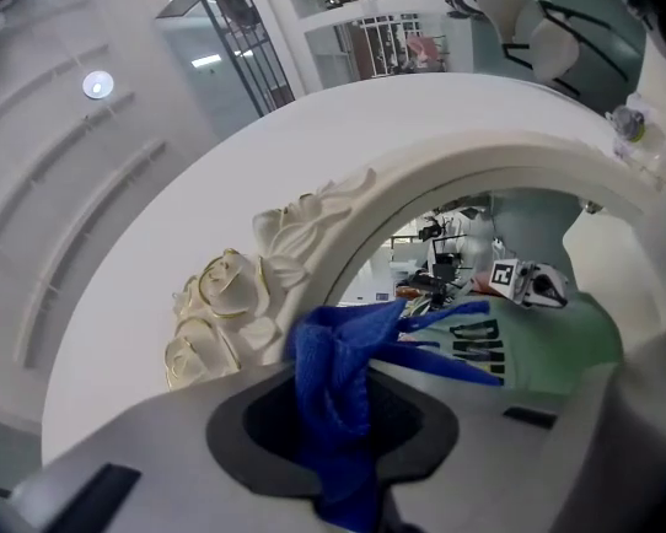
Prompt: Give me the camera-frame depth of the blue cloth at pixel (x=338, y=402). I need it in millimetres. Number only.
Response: 74

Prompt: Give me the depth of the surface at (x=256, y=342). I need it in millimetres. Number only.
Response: 89

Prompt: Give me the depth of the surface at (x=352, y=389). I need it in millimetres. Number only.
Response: 76

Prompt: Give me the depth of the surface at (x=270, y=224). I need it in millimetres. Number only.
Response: 119

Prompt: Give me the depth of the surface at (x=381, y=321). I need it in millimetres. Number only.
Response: 100

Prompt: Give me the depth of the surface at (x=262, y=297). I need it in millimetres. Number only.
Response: 99

